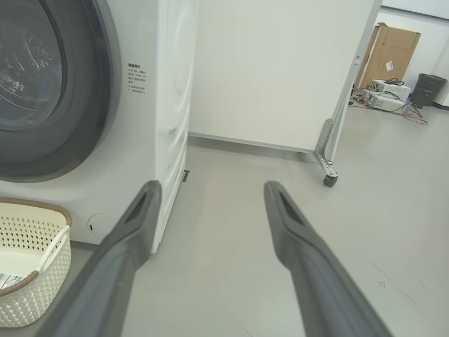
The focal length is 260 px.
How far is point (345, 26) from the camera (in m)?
0.898
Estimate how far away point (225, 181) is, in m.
1.040
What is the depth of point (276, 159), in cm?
125.4
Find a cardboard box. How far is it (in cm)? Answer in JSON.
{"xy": [393, 42], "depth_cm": 251.1}
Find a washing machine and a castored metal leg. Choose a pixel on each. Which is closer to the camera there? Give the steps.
Washing machine: pixel (30, 62), depth ≈ 44.6 cm
Castored metal leg: pixel (320, 153), depth ≈ 117.9 cm
Depths: 44.6 < 117.9
Closer: washing machine
